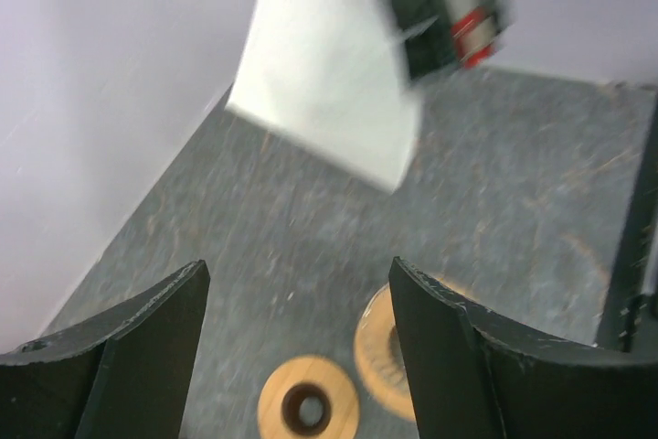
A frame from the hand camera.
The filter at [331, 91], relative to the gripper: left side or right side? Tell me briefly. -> Going by the photo, right.
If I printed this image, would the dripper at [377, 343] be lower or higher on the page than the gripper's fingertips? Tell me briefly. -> In the image, the dripper at [377, 343] appears lower than the gripper's fingertips.
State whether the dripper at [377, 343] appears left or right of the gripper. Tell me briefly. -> Right, no doubt.
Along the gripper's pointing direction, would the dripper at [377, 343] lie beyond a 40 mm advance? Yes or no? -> Yes
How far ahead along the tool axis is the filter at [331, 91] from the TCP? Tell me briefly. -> Still 107 mm.
